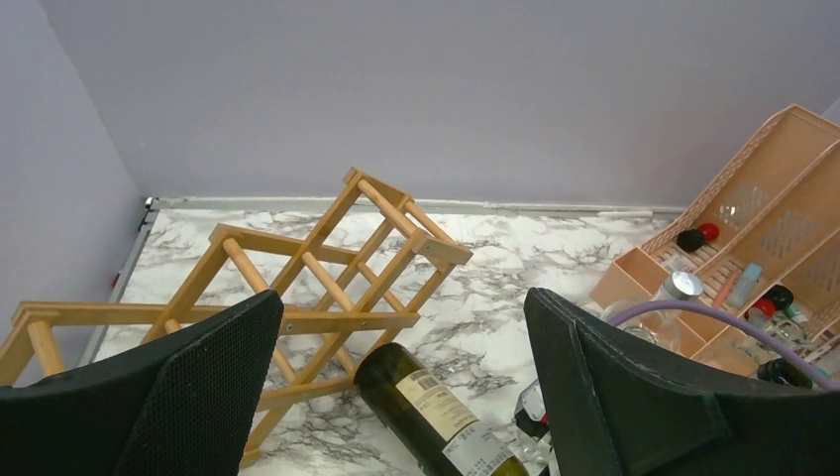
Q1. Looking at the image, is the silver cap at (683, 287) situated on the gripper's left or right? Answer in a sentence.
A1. Compared with the jaws, the silver cap at (683, 287) is off to the right.

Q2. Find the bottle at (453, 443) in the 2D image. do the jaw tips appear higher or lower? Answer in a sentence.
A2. In the 2D image, the jaw tips appear higher than the bottle at (453, 443).

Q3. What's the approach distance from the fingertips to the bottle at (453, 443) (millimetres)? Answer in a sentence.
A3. The forward offset of the bottle at (453, 443) from the gripper's fingertips along the tool axis is 30 mm.

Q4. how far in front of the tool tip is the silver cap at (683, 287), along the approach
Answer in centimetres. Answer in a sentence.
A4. Projected onto the approach axis, the distance from the fingertips to the silver cap at (683, 287) comes to 15.7 cm.

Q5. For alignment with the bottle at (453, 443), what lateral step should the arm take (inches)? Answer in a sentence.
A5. Laterally, the bottle at (453, 443) lies away from the gripper tips by 1.4 in right.

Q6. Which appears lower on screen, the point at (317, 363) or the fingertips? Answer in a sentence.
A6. The point at (317, 363) is lower in the image.

